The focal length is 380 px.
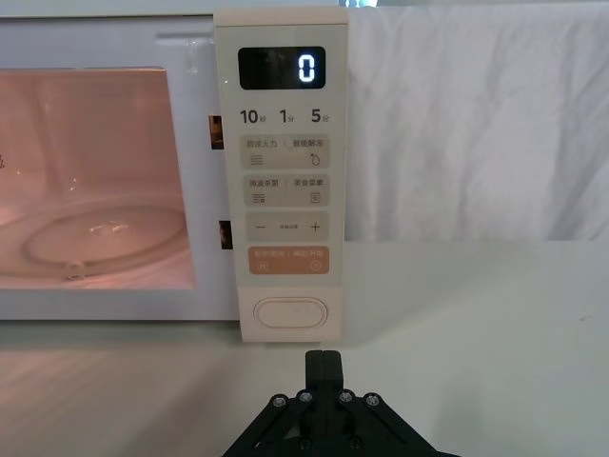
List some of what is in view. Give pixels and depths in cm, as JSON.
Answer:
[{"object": "button", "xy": [290, 314], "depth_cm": 29.1}]

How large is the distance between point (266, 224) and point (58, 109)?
16.86 inches

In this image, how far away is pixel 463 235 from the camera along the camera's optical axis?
592 millimetres

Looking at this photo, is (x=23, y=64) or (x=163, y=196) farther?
(x=163, y=196)

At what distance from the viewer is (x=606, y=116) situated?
1.679ft

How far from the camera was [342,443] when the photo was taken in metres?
0.116

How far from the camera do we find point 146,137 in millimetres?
531

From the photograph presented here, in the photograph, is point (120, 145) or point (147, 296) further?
point (120, 145)

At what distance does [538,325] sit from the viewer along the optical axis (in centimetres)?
34.7

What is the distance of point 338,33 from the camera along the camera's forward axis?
21.7cm

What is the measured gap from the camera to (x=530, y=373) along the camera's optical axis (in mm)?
291

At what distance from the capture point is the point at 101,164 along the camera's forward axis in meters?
0.549

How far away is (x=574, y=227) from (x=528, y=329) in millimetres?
328

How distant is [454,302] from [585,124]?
1.158 ft

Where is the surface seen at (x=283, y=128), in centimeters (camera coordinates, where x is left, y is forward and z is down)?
(1.3, 23.7, -6.5)

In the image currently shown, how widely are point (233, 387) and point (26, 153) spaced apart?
450mm

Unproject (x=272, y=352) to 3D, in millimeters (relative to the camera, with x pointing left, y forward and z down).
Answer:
(26, 313, 102)

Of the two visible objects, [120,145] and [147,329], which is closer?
[147,329]
